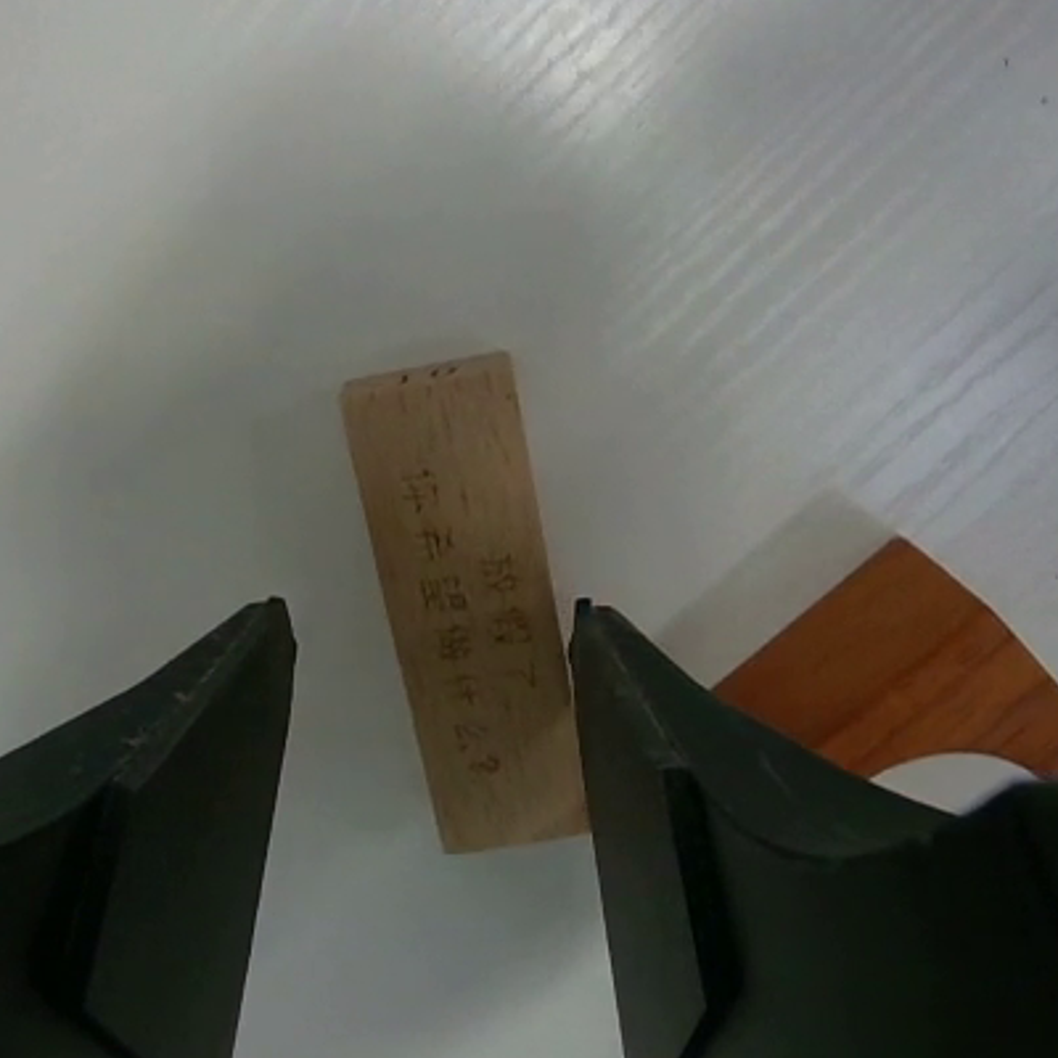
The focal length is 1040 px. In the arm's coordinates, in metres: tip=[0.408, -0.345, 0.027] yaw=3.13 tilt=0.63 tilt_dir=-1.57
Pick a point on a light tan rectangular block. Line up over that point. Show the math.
Light tan rectangular block: at (437, 435)
Going straight down, the gripper lands at: (427, 614)
Error right in the picture ≈ 0.002 m
Error up in the picture ≈ 0.027 m
Picture right, in the arm's axes = (cos(yaw), sin(yaw)) = (cos(3.13), sin(3.13)) = (-1.000, 0.012)
Picture up, in the arm's axes = (-sin(yaw), cos(yaw)) = (-0.012, -1.000)
Move = error right · picture right + error up · picture up = 0.002 · (-1.000, 0.012) + 0.027 · (-0.012, -1.000) = (-0.002, -0.027) m
Target = tip + move = (0.408, -0.345) + (-0.002, -0.027) = (0.406, -0.372) m
Distance to move = √((-0.002)² + (-0.027)²) = 0.027 m
Already lined up (within 0.02 m)? 0.027 ≥ 0.02, so no
